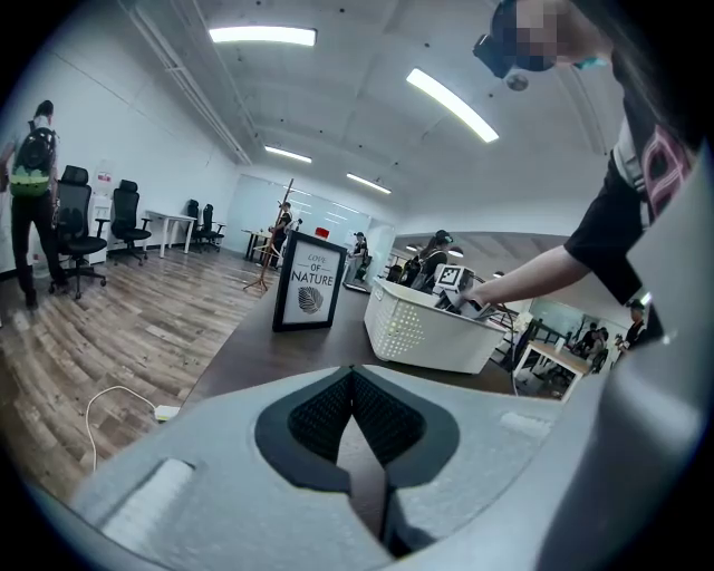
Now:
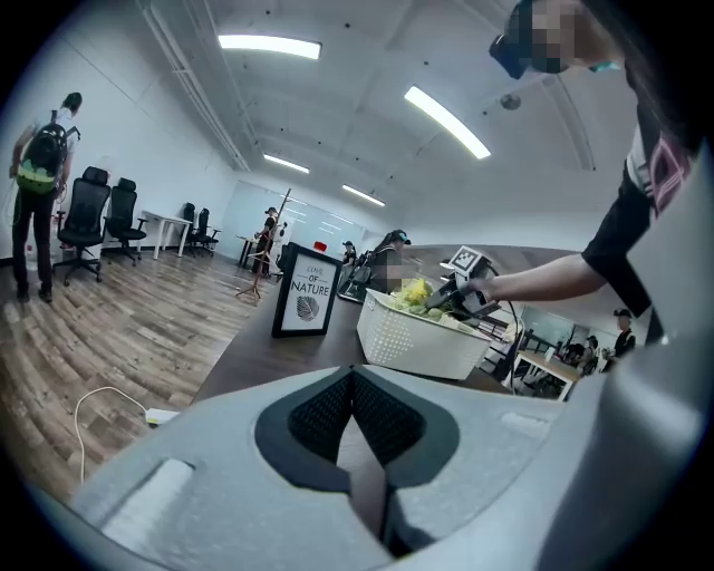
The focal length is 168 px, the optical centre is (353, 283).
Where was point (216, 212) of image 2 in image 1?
[220, 207]
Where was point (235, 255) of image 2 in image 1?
[242, 249]
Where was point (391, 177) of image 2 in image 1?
[396, 164]
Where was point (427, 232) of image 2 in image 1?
[436, 219]
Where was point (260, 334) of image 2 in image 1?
[260, 328]
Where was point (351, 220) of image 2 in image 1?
[357, 209]
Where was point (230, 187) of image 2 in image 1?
[232, 182]
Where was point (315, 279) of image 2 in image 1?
[317, 268]
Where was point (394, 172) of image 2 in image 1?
[399, 158]
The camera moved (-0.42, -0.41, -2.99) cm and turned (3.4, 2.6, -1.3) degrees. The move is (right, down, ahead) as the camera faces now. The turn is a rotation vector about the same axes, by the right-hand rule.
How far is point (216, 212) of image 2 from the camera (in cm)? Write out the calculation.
In image 1: (220, 207)
Lens distortion: too large to triangulate
Depth by eye ≈ 388.8 cm
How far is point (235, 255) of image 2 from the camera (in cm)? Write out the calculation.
In image 1: (242, 249)
Lens distortion: too large to triangulate
Depth by eye ≈ 429.9 cm
